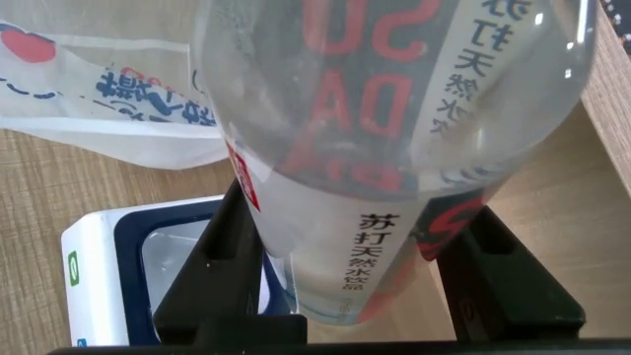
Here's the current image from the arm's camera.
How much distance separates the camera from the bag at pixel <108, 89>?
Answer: Around 24.8 cm.
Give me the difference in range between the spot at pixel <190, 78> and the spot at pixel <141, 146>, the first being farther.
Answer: Around 13.1 cm.
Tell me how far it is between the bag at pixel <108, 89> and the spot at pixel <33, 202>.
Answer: Around 9.9 cm.
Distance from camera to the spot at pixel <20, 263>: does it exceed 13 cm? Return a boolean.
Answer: True
